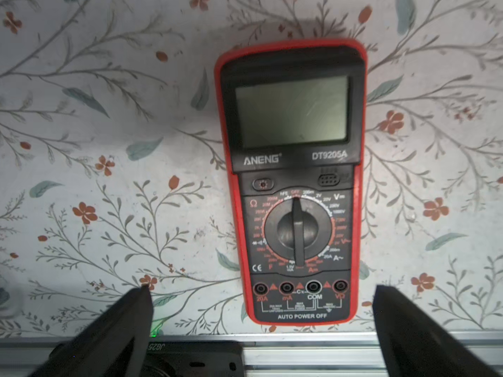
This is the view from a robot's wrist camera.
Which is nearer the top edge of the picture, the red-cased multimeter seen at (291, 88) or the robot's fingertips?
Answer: The red-cased multimeter seen at (291, 88)
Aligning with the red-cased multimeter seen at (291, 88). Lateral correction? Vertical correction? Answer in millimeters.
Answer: Right: 18 mm / up: 63 mm
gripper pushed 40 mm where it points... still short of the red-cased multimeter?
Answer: Yes
